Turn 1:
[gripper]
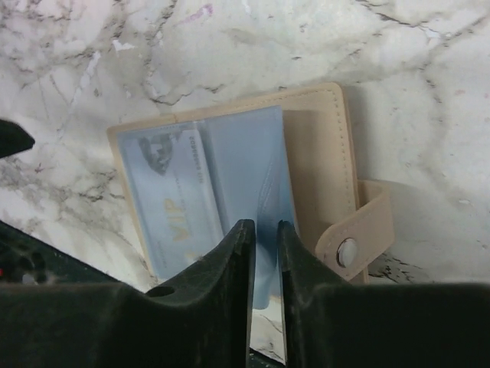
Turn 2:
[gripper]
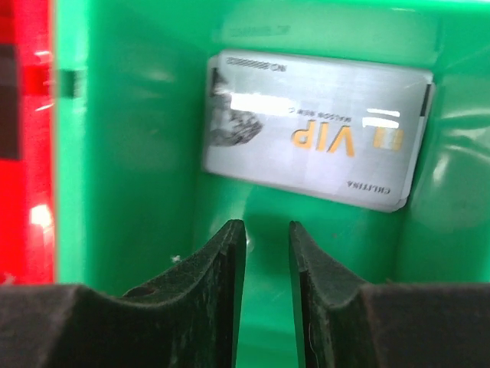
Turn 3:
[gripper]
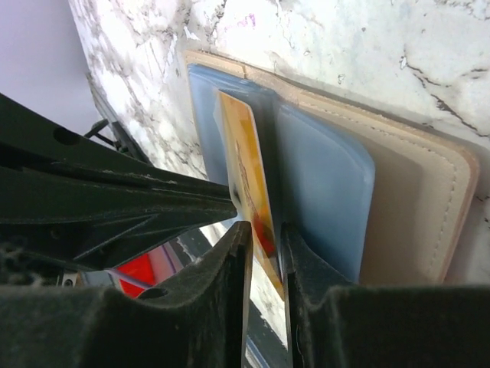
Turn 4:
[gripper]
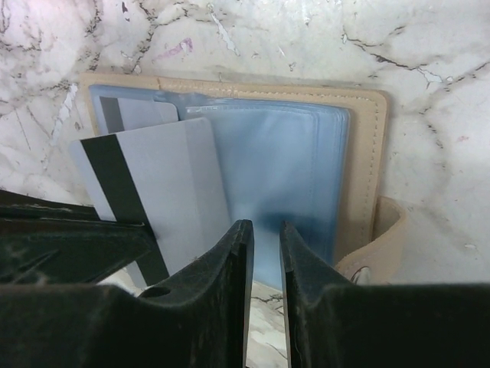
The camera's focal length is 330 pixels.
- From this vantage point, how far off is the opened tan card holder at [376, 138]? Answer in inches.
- Depth: 4.6 inches.
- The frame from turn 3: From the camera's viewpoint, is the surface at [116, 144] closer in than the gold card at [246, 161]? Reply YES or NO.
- NO
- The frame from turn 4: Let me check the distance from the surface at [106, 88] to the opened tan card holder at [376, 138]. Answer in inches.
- I get 5.6 inches.
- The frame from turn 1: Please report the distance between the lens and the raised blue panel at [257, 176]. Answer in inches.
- Its depth is about 5.9 inches.
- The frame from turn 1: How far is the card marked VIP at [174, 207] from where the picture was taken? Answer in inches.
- 7.7 inches, roughly.
